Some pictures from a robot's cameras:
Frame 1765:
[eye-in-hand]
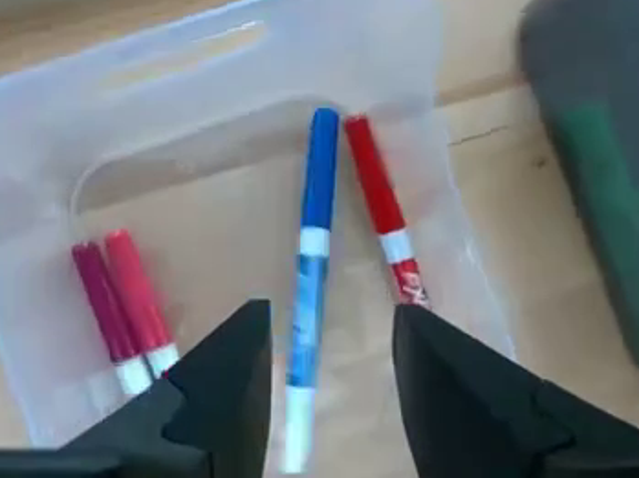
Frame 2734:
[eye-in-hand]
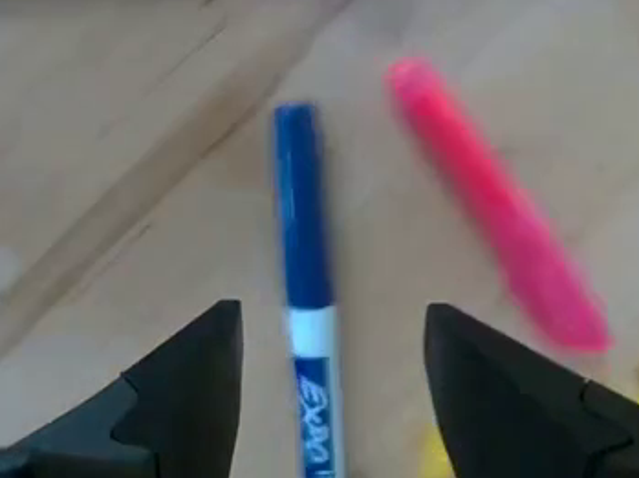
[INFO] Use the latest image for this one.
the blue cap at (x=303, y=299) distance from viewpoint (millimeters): 138
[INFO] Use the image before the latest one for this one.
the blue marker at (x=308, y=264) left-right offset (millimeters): 4 to the left
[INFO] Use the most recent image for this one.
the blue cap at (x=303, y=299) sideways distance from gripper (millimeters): 7 to the left
